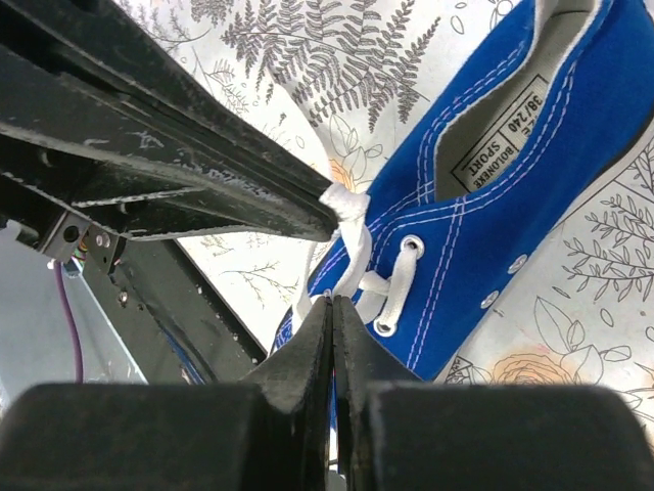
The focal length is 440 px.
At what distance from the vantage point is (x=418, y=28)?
8.29 inches

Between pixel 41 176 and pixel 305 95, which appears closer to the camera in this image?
pixel 41 176

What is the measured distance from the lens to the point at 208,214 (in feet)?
0.476

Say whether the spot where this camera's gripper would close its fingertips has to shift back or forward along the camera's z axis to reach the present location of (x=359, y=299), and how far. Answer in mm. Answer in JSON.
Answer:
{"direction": "forward", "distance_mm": 26}

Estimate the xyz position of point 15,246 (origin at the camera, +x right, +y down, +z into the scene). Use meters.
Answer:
(-0.411, 0.001, 0.587)

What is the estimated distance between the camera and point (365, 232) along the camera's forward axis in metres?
0.132

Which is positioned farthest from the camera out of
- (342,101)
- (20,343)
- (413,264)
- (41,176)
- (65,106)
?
(20,343)

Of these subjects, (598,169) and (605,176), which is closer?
(598,169)

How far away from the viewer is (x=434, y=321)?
162mm

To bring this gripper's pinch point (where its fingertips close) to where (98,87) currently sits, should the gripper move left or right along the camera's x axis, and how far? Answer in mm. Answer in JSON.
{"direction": "left", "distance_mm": 58}

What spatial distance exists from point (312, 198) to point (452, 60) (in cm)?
12.4

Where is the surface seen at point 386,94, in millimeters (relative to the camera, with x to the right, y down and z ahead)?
(30, -76, 224)

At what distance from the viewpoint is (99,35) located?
0.345 ft

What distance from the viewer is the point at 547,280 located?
184 millimetres

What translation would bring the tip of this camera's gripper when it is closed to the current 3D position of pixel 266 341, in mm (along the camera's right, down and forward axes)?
(-43, 44, 147)

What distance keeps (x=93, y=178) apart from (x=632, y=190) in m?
0.188

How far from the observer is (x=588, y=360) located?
0.176 metres

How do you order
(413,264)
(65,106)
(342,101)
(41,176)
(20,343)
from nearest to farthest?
(65,106) < (41,176) < (413,264) < (342,101) < (20,343)

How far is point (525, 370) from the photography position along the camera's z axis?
0.192 metres

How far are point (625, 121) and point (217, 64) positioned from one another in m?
0.254

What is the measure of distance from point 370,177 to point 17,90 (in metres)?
0.164

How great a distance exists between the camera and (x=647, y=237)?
0.526 ft

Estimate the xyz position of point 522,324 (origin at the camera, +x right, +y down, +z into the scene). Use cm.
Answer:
(8.6, 3.5, 19.2)

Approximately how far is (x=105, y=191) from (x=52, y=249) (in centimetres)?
3.5

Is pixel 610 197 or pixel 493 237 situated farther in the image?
pixel 610 197

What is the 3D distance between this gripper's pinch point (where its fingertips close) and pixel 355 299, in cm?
2.9

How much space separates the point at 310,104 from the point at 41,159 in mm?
158
